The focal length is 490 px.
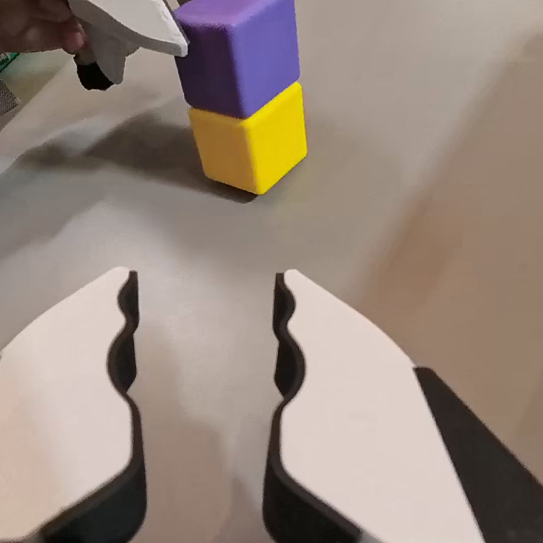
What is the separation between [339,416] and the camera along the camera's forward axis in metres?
0.08

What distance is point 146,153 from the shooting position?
0.32m

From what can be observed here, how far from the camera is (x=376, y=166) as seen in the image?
0.841ft

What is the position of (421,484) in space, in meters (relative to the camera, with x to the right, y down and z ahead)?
(0.021, 0.032, 0.073)

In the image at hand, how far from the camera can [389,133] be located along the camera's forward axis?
0.27 meters

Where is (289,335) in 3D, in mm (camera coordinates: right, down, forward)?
(3, 14, 104)

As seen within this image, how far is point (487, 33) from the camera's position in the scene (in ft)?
0.97

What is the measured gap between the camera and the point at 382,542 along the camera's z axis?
6.4 cm

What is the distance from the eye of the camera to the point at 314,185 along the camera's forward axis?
261 mm

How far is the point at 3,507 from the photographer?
6.1 centimetres

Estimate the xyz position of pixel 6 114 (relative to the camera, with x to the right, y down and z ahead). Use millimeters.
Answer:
(-229, -133, 401)

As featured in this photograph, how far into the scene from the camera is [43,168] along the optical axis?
33.9 centimetres
